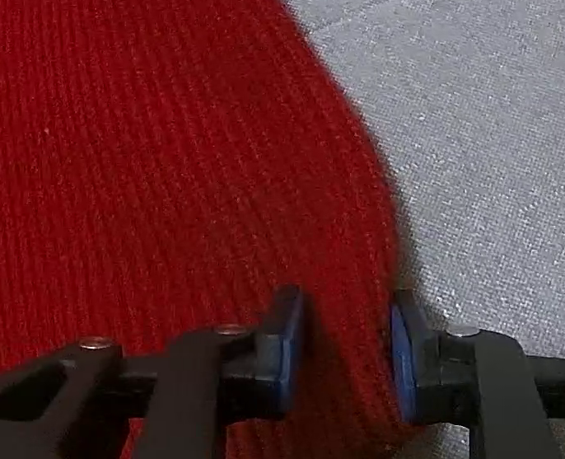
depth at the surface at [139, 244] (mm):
170
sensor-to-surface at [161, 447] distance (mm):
67
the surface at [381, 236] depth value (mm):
149
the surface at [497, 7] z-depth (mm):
194
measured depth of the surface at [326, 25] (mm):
210
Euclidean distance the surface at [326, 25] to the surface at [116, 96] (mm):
77
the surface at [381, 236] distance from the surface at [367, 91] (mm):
68
